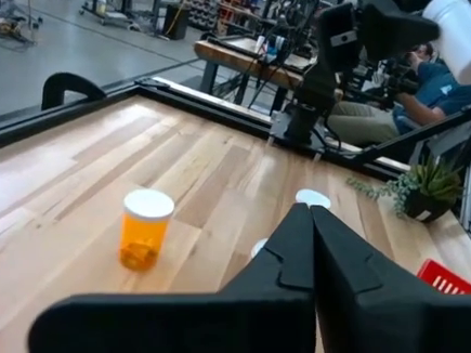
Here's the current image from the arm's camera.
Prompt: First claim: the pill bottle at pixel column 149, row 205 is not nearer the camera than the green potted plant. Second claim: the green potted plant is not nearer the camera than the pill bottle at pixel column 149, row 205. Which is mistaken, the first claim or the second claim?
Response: The first claim

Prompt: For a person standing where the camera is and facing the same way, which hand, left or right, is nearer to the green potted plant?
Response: Right

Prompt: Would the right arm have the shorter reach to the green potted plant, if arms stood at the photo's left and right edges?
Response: Yes

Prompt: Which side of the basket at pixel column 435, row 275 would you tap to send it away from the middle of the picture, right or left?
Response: Left

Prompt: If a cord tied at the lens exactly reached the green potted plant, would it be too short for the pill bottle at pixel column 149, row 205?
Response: No

